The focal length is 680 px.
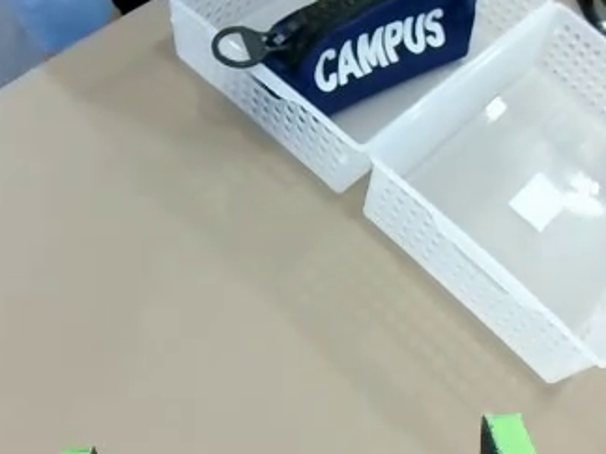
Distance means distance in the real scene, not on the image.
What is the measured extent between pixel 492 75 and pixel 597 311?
0.702 ft

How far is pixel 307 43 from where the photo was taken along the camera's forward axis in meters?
0.50

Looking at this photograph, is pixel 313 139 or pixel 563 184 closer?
pixel 313 139

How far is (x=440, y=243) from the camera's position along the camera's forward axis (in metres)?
0.46

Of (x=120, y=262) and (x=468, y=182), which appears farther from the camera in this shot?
(x=468, y=182)

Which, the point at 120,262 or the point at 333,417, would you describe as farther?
the point at 120,262

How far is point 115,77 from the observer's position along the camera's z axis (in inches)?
21.52

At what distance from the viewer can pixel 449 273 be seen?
1.562 feet

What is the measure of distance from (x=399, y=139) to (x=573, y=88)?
25.7 centimetres

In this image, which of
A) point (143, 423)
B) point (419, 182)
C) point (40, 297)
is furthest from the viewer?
point (419, 182)

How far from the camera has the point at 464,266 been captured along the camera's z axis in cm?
45.6

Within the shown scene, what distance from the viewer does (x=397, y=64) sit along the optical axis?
58.0cm

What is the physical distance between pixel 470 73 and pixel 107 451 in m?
0.38

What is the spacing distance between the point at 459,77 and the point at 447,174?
0.08m

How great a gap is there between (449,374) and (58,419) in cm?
26.7

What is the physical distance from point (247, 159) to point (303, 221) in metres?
0.07

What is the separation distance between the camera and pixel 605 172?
0.58m

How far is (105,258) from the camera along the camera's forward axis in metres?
0.46

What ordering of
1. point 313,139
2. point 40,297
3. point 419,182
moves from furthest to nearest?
point 419,182 > point 313,139 > point 40,297

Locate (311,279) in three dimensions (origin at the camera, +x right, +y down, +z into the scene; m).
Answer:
(0.006, 0.037, 0.483)

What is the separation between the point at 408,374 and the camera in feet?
1.50

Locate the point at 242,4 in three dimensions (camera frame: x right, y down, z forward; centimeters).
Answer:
(-5.2, -20.0, 58.5)

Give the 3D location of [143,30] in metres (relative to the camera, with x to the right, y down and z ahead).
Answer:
(-0.140, -0.177, 0.579)
